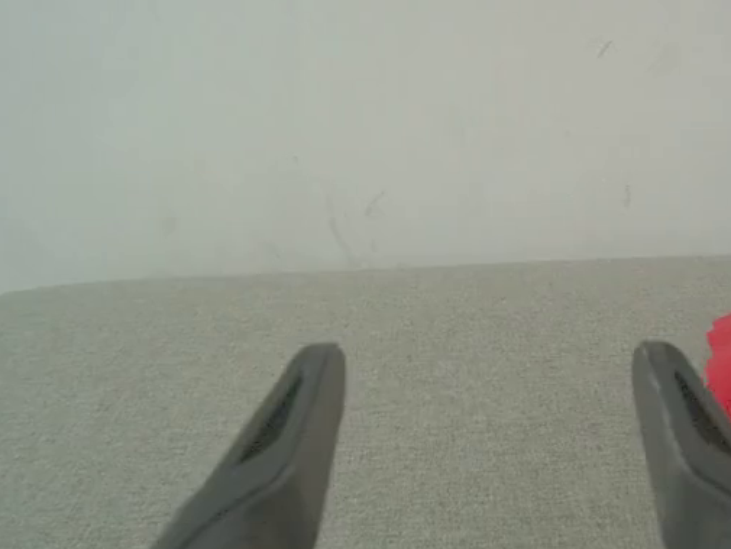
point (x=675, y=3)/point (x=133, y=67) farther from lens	Point (x=133, y=67).
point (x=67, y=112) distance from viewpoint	646 mm.
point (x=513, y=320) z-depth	398 mm.
